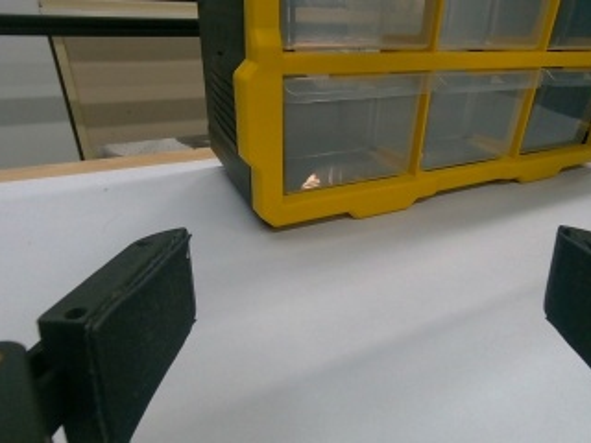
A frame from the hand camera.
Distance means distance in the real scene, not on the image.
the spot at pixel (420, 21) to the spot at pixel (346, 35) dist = 5.9 centimetres
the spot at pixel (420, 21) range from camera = 26.8 centimetres
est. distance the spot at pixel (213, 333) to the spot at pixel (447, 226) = 19.4 centimetres
